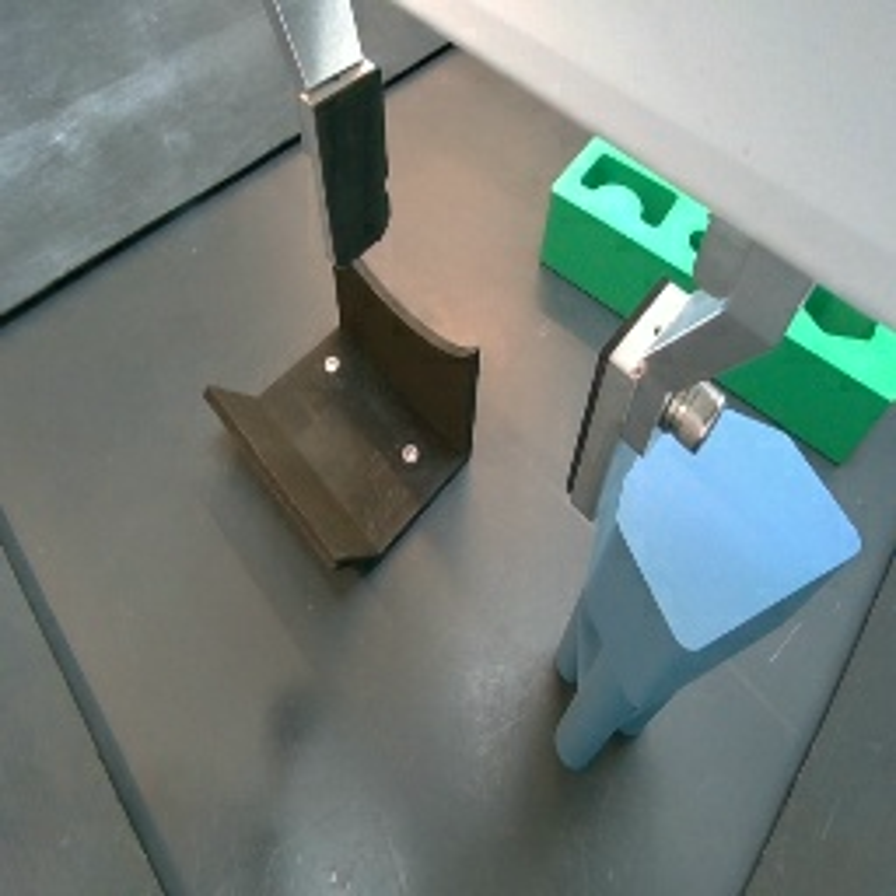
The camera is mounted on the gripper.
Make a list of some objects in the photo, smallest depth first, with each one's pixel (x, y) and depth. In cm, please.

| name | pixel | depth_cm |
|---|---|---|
| blue plastic object | [705, 554] | 14.9 |
| black curved bracket | [372, 425] | 34.5 |
| green plastic block | [617, 229] | 36.7 |

